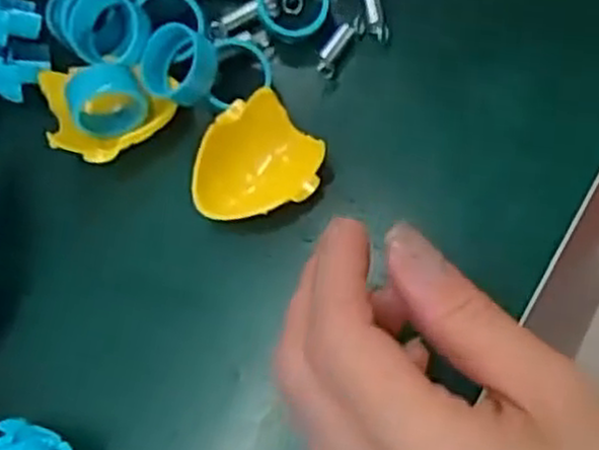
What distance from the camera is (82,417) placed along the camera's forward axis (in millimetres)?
271

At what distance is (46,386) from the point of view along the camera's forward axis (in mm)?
277

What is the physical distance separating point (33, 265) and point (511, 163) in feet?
0.575

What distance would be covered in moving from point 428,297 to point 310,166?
0.288 feet

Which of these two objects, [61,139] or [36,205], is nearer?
[61,139]

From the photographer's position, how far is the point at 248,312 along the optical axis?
272mm

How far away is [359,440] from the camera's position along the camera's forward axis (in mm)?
175

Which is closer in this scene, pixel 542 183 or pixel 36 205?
pixel 542 183

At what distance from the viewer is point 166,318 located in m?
0.274

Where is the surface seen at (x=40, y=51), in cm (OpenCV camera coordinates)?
(-9.3, -6.2, 30.7)

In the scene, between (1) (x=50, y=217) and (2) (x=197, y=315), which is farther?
(1) (x=50, y=217)

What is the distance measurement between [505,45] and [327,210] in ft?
0.299

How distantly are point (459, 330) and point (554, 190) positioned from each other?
10.0 cm

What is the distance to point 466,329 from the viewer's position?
19.3 cm

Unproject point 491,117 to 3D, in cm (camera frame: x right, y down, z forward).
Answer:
(7.0, -3.9, 28.0)

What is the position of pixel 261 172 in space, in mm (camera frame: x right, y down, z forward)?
(-12, -18, 276)

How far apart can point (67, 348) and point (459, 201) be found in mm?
146

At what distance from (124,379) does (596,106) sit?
0.633 ft

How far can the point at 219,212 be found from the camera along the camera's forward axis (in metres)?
0.268

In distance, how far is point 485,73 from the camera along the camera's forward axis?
0.284 m

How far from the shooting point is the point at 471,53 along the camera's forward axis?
0.940ft
